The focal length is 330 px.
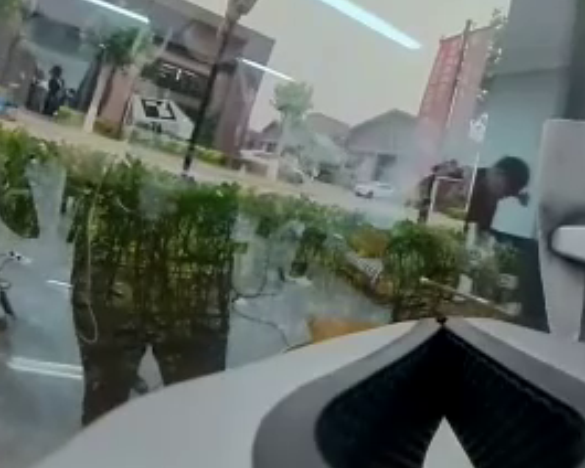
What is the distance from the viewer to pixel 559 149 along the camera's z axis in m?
0.199

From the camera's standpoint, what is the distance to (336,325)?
0.421m

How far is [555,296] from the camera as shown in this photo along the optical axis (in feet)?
0.699

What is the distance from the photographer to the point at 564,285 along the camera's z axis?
0.208m

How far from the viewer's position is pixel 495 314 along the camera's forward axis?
51.2 cm
